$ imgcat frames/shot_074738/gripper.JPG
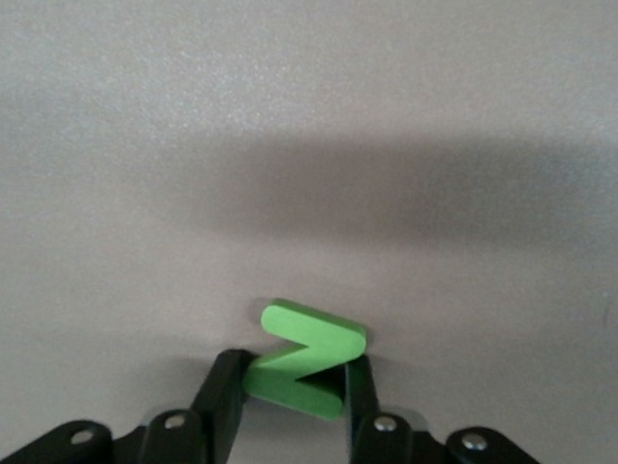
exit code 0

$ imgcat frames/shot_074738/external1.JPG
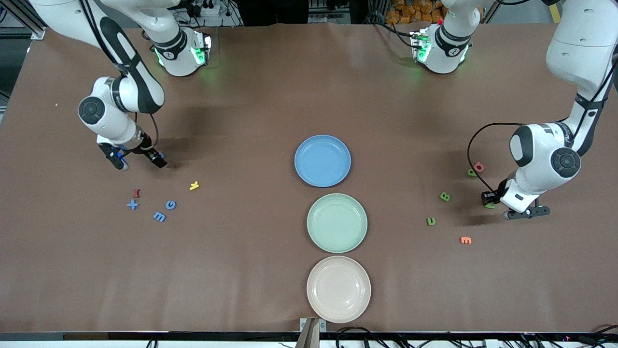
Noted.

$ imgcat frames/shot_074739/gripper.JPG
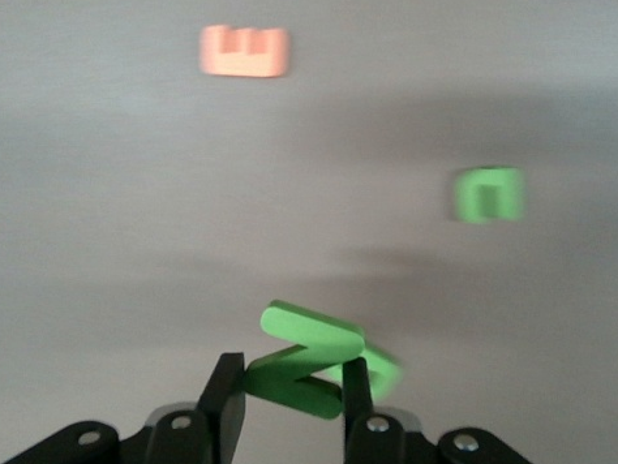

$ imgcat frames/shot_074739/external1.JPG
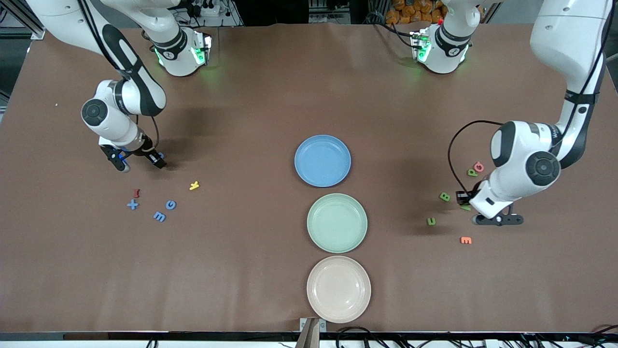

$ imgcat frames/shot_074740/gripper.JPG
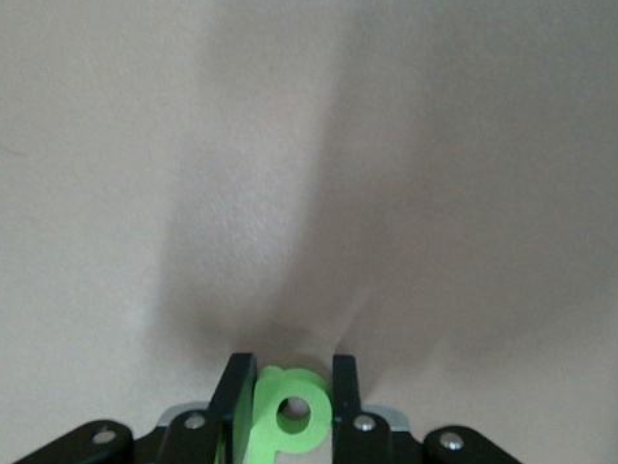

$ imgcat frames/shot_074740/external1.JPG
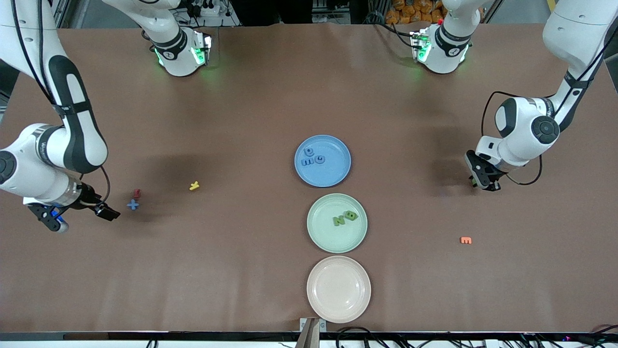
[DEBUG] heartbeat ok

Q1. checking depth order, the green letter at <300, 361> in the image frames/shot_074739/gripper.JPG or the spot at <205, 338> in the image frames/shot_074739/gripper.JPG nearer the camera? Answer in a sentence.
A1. Of the two, the green letter at <300, 361> in the image frames/shot_074739/gripper.JPG and the spot at <205, 338> in the image frames/shot_074739/gripper.JPG, the one nearest the camera is the green letter at <300, 361> in the image frames/shot_074739/gripper.JPG.

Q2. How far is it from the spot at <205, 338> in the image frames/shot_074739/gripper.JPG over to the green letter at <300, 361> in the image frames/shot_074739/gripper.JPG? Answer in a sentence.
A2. The spot at <205, 338> in the image frames/shot_074739/gripper.JPG and the green letter at <300, 361> in the image frames/shot_074739/gripper.JPG are 106 mm apart.

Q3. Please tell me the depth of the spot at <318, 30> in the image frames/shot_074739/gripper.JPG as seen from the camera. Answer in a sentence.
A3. The camera is separated from the spot at <318, 30> in the image frames/shot_074739/gripper.JPG by 210 mm.

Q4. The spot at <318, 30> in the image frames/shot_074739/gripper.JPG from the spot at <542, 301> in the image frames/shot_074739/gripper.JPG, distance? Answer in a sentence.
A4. As the crow flies, the spot at <318, 30> in the image frames/shot_074739/gripper.JPG to the spot at <542, 301> in the image frames/shot_074739/gripper.JPG is 160 mm.

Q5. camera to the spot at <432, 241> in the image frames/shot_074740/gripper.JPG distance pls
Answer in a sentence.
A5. In camera coordinates, the spot at <432, 241> in the image frames/shot_074740/gripper.JPG has a depth of 151 mm.

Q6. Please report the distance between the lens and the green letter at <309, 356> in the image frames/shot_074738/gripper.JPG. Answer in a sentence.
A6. The green letter at <309, 356> in the image frames/shot_074738/gripper.JPG lies at roughly 152 mm from the camera.

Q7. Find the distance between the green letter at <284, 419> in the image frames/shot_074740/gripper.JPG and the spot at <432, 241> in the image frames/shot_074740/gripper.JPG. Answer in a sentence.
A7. The real-world distance between the green letter at <284, 419> in the image frames/shot_074740/gripper.JPG and the spot at <432, 241> in the image frames/shot_074740/gripper.JPG is approximately 71 mm.

